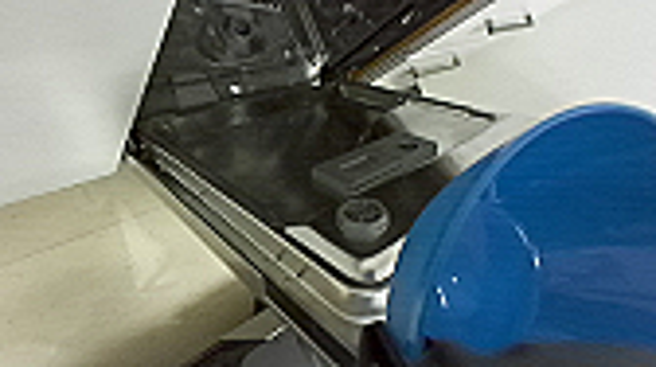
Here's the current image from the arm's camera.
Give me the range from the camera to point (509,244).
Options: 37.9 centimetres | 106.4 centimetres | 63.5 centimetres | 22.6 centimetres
22.6 centimetres
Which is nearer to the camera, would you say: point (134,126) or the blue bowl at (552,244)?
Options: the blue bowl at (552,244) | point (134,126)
the blue bowl at (552,244)
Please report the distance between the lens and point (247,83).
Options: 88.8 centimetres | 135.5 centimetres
88.8 centimetres
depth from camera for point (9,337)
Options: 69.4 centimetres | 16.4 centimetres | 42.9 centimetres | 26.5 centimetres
69.4 centimetres
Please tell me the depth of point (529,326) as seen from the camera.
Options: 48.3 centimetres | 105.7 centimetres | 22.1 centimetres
22.1 centimetres
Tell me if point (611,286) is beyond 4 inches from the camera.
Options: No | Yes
Yes
